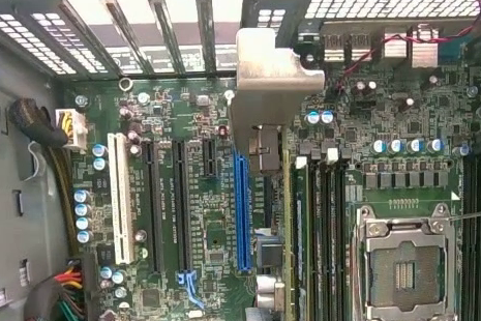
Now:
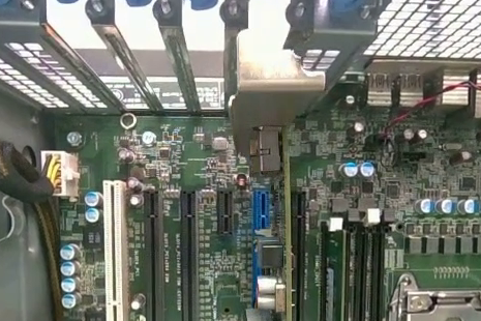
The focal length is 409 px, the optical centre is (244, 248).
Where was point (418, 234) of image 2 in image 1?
[374, 171]
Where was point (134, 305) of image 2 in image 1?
[138, 238]
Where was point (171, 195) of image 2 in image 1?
[164, 146]
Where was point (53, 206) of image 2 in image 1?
[66, 158]
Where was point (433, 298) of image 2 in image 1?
[389, 225]
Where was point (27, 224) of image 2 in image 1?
[46, 170]
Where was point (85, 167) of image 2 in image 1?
[91, 124]
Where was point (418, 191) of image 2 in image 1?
[372, 135]
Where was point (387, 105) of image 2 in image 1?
[341, 61]
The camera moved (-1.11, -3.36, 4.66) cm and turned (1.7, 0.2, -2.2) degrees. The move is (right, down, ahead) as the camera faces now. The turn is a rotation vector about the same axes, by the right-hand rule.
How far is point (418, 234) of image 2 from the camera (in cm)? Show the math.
Same point in image 1: (374, 171)
Lens distortion: small
With the camera's turn undone = (374, 171) rotated by (-1.7, -0.2, 2.2) degrees = (374, 189)
Parallax in y = 189 - 234 = -45 px
Pixels from centre = 189 - 248 = -59 px
Depth = (focal length × move down - pixels from centre × move ahead) / parallax = (409 × (-3.36) - (-59) × 4.66) / (-45) = (-1374.24 - (-274.94)) / (-45) = -1099.3 / (-45) = 24.4 cm
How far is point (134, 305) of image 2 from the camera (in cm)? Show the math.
Same point in image 1: (138, 238)
Lens distortion: small
With the camera's turn undone = (138, 238) rotated by (-1.7, -0.2, 2.2) degrees = (137, 246)
Parallax in y = 246 - 305 = -59 px
Pixels from centre = 246 - 248 = -2 px
Depth = (focal length × move down - pixels from centre × move ahead) / parallax = (409 × (-3.36) - (-2) × 4.66) / (-59) = (-1374.24 - (-9.32)) / (-59) = -1364.92 / (-59) = 23.1 cm
